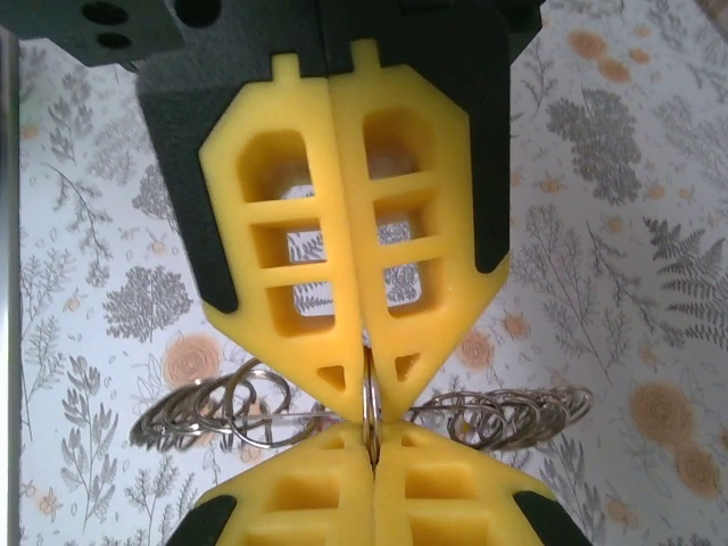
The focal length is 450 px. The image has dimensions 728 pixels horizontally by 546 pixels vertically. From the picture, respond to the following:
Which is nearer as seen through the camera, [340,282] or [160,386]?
[340,282]

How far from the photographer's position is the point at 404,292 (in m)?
0.344

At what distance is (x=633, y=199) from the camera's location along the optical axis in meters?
0.390

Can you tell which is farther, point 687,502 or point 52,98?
point 52,98

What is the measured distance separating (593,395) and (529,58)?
1.086ft

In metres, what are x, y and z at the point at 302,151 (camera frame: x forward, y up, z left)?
(0.068, 0.018, 0.010)

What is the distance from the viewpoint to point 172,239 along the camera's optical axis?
0.349 metres

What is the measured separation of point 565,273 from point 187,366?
299 mm

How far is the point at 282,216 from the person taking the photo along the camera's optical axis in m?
0.066

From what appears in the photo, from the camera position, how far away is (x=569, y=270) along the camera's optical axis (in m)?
0.360

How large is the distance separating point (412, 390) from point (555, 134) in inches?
15.73

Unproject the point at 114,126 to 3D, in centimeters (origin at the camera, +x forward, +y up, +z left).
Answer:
(38.6, 12.8, 22.2)

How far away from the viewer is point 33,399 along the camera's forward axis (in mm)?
299

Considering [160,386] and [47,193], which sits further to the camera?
[47,193]

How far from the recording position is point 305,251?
0.346 meters

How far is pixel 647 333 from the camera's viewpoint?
343mm

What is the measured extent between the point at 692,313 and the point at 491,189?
0.375 m

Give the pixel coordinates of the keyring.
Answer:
(370,398)
